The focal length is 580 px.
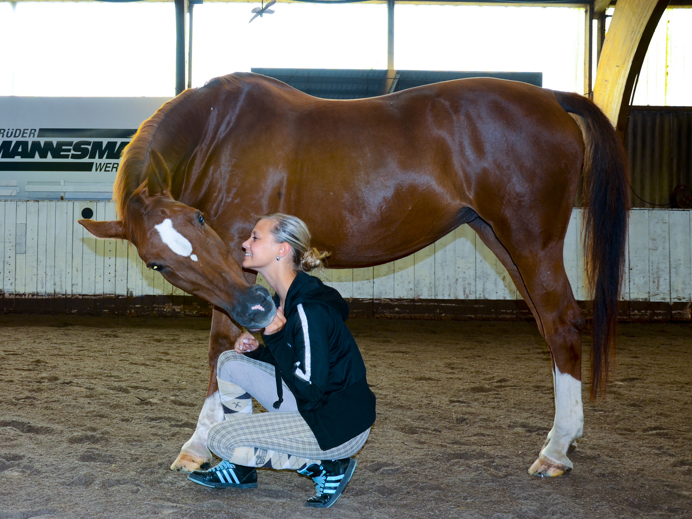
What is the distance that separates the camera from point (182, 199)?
7.96ft

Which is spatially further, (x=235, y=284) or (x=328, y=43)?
(x=328, y=43)

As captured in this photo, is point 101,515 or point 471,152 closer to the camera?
point 101,515

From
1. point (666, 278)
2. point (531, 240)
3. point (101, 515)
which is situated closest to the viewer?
point (101, 515)

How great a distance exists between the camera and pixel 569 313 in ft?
8.01

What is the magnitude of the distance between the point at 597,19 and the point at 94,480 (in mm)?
11512

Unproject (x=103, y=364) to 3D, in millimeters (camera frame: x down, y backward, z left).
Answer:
(779, -4254, 1795)

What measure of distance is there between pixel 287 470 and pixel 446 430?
860 mm

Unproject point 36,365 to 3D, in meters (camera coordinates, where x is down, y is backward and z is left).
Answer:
(0.76, -4.15, 2.23)

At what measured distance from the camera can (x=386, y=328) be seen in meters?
6.46

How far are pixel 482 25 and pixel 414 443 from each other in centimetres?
996

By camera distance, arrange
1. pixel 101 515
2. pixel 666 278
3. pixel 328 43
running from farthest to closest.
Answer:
pixel 328 43 → pixel 666 278 → pixel 101 515

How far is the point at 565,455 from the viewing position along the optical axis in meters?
2.30

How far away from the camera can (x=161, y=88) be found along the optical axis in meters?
10.6

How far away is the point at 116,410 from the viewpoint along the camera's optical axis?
304cm

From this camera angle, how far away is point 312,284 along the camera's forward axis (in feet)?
6.00

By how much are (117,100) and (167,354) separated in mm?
5563

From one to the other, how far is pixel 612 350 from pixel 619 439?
453mm

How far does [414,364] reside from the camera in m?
4.51

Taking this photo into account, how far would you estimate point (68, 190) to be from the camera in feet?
24.6

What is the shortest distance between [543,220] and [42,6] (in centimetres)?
1133

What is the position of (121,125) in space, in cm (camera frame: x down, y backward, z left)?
(-204, -877, 341)

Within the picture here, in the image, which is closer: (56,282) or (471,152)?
(471,152)
